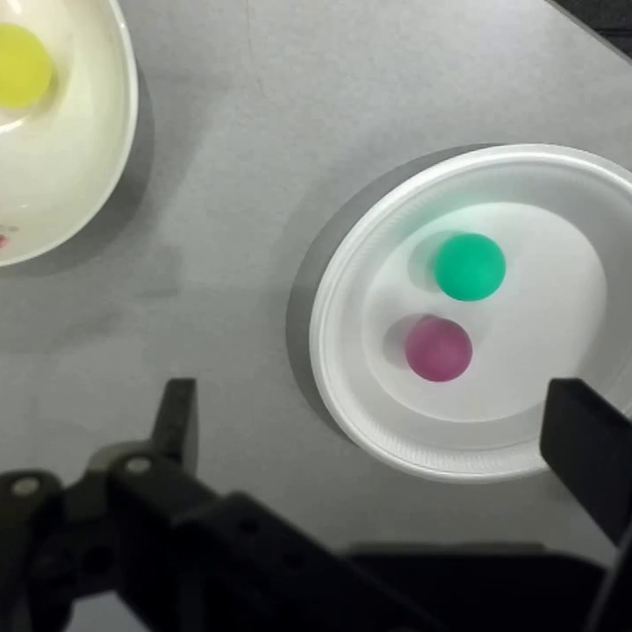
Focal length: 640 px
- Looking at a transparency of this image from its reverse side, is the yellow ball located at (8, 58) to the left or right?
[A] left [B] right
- [B]
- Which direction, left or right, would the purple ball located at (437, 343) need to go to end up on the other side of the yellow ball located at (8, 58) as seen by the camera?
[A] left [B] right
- [A]
